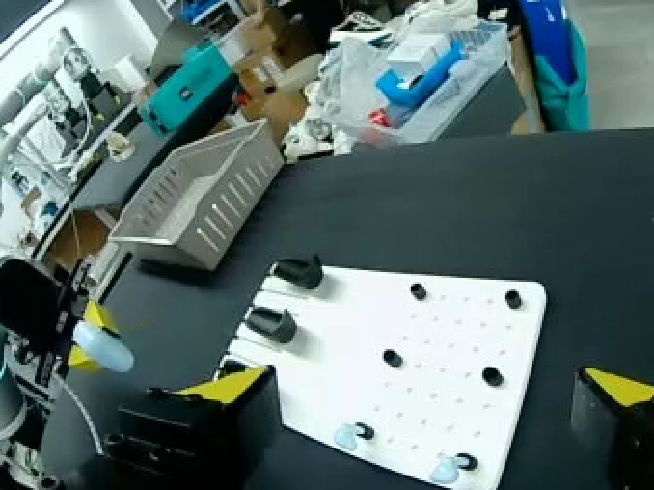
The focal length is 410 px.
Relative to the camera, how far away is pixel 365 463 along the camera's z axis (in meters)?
0.27

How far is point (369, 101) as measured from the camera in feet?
3.07

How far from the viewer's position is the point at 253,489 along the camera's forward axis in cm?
30.8

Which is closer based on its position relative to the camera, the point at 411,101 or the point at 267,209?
the point at 267,209

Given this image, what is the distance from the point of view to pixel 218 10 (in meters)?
3.86

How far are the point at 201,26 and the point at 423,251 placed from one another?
15.441 feet

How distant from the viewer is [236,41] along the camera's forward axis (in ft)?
9.50

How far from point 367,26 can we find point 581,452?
1.33 meters

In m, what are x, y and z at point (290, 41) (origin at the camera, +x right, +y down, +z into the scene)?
(-0.342, -1.506, 2.792)

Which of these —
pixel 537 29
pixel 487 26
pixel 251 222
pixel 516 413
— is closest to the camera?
pixel 516 413

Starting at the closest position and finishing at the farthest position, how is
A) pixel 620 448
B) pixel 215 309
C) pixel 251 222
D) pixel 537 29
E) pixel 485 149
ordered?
pixel 620 448 → pixel 485 149 → pixel 215 309 → pixel 251 222 → pixel 537 29

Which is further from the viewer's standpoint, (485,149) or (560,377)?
(485,149)

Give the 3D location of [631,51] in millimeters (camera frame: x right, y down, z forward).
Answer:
(1458, -982, 1425)

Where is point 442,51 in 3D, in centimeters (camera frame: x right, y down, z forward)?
(21.9, -39.5, 73.2)

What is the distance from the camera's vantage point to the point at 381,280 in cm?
36.0

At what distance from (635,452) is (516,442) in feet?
0.64

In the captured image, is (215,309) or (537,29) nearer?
(215,309)

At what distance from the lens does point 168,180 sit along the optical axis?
82.5 cm

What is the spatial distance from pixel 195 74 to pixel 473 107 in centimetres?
113.1

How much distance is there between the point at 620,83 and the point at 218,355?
186.0cm

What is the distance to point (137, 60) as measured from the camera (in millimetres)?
4239

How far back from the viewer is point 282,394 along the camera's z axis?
0.35 metres

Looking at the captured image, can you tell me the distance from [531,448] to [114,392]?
569 mm
